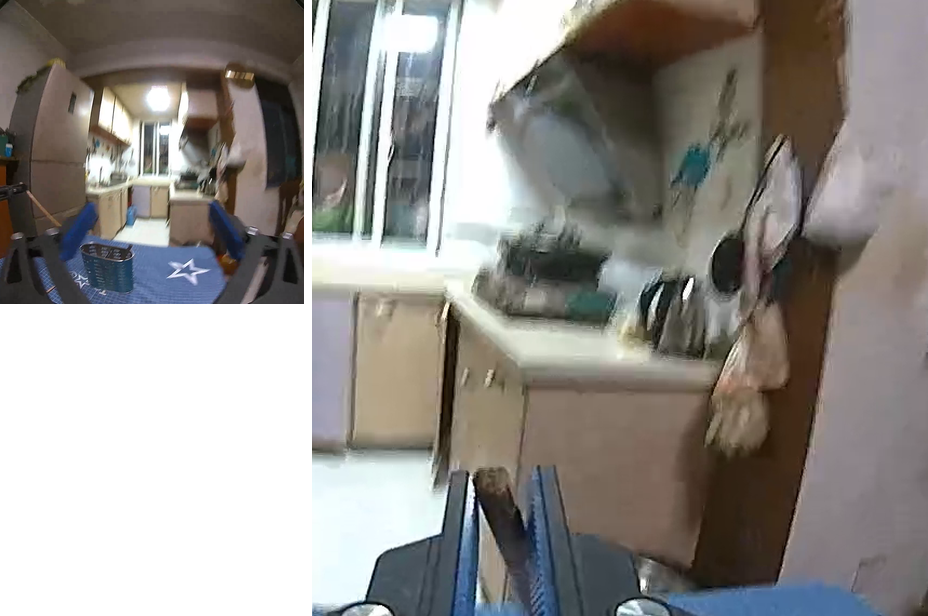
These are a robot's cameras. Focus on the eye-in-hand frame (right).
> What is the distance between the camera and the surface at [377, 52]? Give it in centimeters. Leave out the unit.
301.9
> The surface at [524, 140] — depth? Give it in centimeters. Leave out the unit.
291.7
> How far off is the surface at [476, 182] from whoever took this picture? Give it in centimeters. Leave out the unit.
320.9
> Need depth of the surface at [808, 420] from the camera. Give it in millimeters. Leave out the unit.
1402
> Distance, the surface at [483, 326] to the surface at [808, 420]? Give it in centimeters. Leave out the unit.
97.9
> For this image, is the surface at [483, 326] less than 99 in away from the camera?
yep
